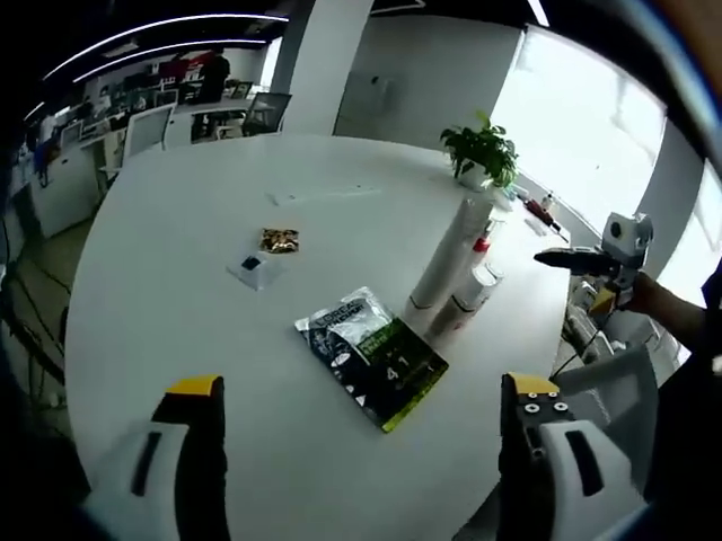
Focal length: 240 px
Verify: the surface at (302, 233) has smaller depth from the camera than the surface at (408, 161).
=> yes
Give me the depth of the surface at (310, 214).
=> 44.3 centimetres
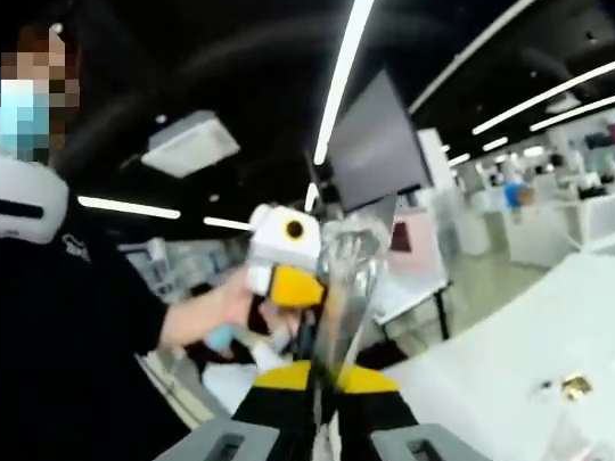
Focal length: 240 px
Verify: the surface at (136, 189) has smaller depth from the camera than the surface at (416, 335).
=> no
Give me the depth of the surface at (129, 205).
=> 300.8 centimetres
